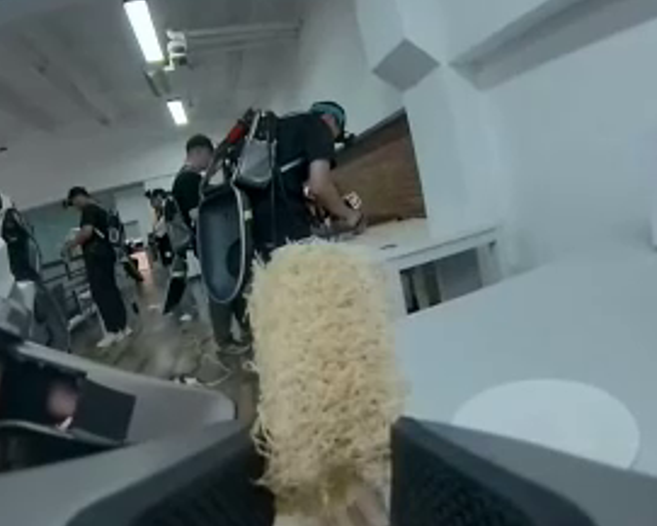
1. Could you estimate how far the spot at pixel column 381, row 134 is from the camera? Report lengths in metres. Just the number.
2.66
2. Could you estimate how far the spot at pixel column 456, row 326 is from the camera? Report lengths in metres. Just the number.
0.53
3. Could you estimate how far the spot at pixel column 134, row 207 is from the camera? Report lengths in metres. Just the number.
5.00
4. Could you estimate how far the spot at pixel column 578, row 216 is from the camera? Report lengths in metres. Just the number.
1.23
5. Could you estimate how far the spot at pixel column 609, row 151 is from the camera? Report lengths in metres. Just the number.
1.02
